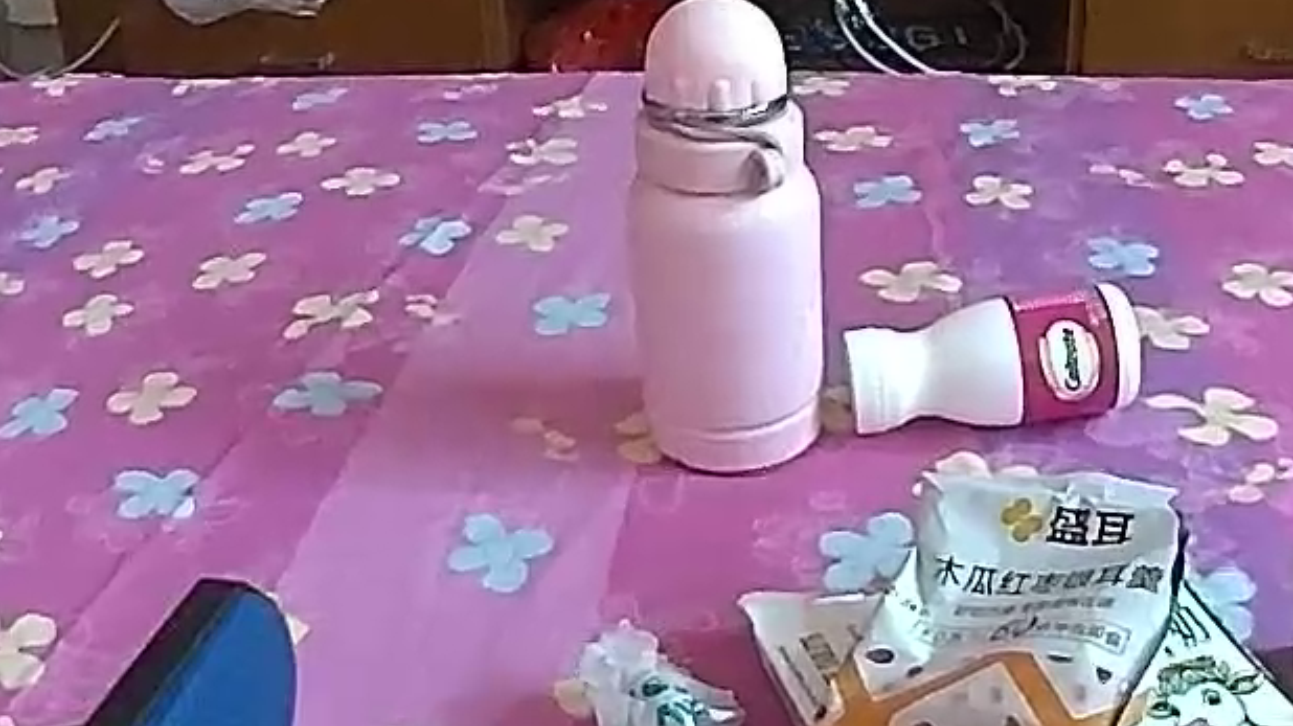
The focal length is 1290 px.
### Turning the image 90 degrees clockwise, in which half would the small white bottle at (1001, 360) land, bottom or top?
bottom

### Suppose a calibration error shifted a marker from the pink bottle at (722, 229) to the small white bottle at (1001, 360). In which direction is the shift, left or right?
right

